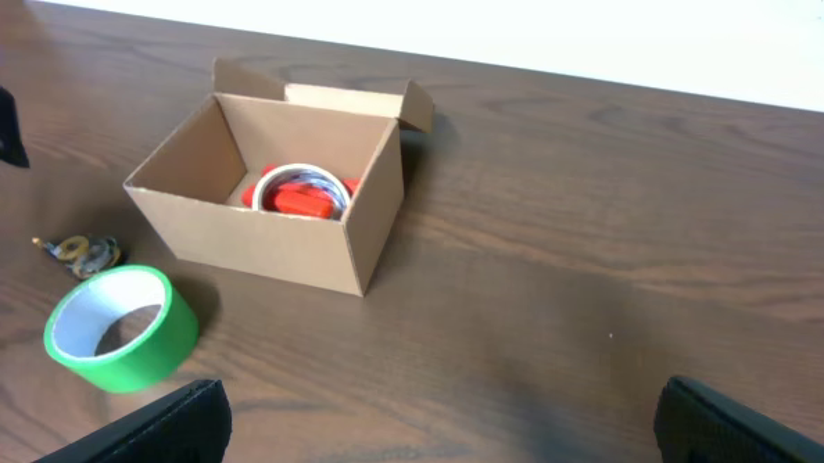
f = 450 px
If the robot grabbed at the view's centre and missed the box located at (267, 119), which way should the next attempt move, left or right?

Left.

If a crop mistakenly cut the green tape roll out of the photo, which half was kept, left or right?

Right.

